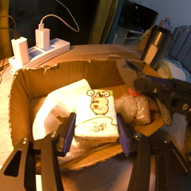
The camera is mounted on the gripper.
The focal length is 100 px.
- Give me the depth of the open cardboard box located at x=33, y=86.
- Around 14 cm
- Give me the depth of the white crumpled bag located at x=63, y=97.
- Around 14 cm
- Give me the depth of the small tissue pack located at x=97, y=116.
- Around 11 cm
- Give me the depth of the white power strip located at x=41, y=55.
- Around 22 cm
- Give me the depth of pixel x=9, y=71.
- Around 19 cm
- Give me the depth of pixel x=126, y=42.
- Around 106 cm
